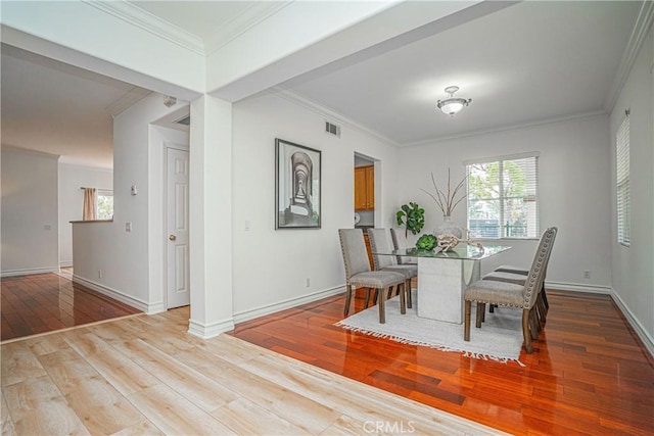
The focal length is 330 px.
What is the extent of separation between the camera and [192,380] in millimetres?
2209

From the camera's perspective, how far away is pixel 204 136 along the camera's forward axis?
3.08 metres

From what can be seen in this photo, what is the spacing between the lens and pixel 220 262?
10.5 ft

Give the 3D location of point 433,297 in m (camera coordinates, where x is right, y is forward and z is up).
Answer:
(1.11, 3.46, -0.83)

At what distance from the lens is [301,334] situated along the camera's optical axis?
122 inches

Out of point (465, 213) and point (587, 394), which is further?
point (465, 213)

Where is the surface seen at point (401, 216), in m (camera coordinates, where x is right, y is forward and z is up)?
(1.41, 6.32, 0.02)

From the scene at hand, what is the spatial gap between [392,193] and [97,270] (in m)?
5.14

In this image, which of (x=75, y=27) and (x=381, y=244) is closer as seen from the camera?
(x=75, y=27)

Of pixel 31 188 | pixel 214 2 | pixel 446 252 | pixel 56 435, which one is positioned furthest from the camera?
pixel 31 188

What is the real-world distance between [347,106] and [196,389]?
3.79 metres

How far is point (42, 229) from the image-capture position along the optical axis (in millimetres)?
7355

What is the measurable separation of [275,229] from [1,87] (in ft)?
11.8

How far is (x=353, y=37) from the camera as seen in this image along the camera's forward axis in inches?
83.6

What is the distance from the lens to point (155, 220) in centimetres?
395

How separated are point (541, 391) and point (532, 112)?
4.16 meters

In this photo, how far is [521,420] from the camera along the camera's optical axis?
68.9 inches

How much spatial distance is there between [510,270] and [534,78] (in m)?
2.16

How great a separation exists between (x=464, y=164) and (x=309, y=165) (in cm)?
312

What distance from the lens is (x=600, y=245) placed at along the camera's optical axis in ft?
15.8

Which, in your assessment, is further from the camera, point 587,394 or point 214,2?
point 214,2

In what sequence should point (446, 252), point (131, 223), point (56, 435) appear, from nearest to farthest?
1. point (56, 435)
2. point (446, 252)
3. point (131, 223)

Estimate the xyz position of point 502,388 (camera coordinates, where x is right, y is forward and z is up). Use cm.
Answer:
(109, 208, -107)
